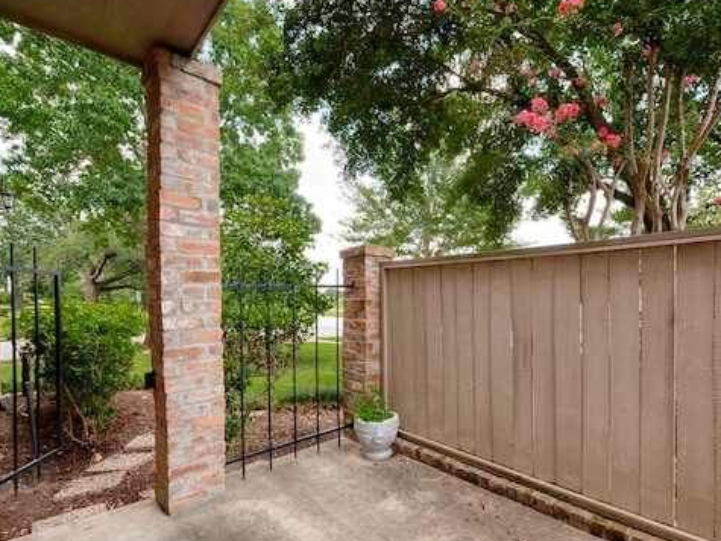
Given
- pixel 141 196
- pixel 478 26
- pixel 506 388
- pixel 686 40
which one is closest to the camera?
pixel 506 388

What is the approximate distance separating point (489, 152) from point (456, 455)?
16.2 feet

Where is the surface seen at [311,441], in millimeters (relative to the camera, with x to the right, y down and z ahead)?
(-413, 1537, 3511)

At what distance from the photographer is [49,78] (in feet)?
25.9

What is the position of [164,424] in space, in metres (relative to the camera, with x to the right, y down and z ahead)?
(-1.05, 0.84, 2.22)

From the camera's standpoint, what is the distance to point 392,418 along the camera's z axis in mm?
3021

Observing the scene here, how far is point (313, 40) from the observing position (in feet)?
17.1

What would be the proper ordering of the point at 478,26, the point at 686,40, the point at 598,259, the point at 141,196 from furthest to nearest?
the point at 141,196 > the point at 478,26 > the point at 686,40 > the point at 598,259

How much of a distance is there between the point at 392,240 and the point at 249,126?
483cm

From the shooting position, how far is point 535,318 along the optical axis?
2.32 meters

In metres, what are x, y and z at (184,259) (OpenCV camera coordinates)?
(-0.96, -0.06, 2.26)

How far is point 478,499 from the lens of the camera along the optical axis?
236cm

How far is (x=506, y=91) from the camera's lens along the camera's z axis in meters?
4.84

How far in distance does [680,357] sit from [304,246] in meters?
3.11

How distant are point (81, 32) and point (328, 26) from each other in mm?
3604

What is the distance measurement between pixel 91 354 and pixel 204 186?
7.26 ft

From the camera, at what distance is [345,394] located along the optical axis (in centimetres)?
356

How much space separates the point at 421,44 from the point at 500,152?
1969 millimetres

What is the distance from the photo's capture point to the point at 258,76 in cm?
618

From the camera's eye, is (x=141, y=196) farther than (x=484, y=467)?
Yes

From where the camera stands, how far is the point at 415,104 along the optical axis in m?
5.65

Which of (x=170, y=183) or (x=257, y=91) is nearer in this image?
(x=170, y=183)

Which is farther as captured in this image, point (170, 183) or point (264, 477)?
point (264, 477)
